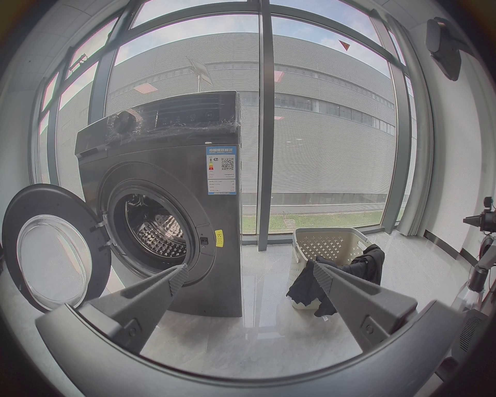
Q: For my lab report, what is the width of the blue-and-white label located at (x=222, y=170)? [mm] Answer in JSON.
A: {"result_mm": 66}
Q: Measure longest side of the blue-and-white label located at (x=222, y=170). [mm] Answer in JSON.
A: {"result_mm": 109}
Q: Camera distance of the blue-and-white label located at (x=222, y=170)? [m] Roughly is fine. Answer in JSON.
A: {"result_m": 0.29}
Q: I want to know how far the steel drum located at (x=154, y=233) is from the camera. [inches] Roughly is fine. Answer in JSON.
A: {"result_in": 18}
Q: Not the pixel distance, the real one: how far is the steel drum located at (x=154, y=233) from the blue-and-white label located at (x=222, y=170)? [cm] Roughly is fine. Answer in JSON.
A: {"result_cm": 40}
